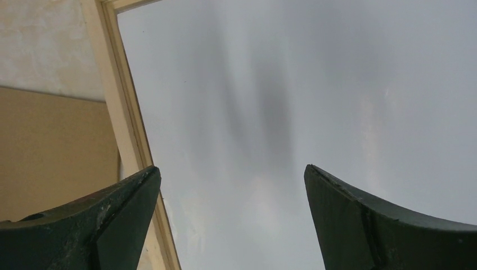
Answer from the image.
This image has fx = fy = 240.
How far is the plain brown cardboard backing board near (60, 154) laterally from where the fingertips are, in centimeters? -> left: 17.7
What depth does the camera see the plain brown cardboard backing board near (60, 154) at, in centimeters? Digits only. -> 24.4
